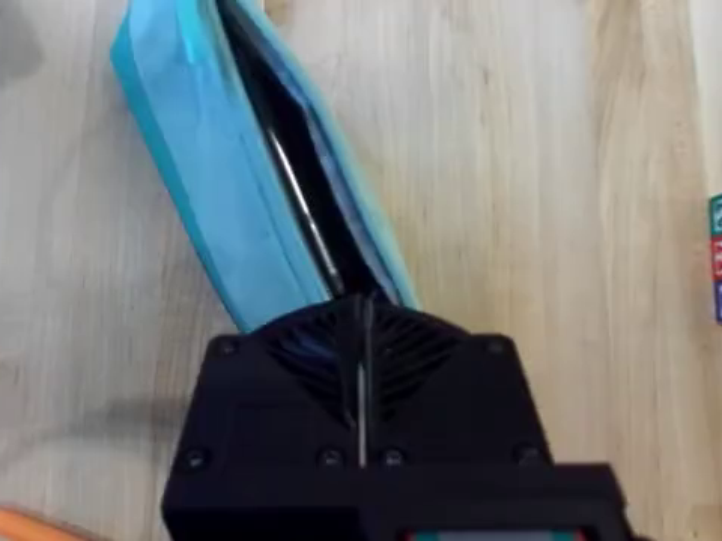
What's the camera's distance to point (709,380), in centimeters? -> roughly 37.2 centimeters
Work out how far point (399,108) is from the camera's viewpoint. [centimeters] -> roughly 34.2 centimeters
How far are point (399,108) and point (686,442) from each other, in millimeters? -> roughly 284 millimeters
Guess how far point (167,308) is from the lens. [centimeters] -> roughly 28.8 centimeters
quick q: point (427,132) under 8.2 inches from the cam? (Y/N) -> N
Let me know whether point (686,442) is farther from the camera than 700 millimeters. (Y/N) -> N
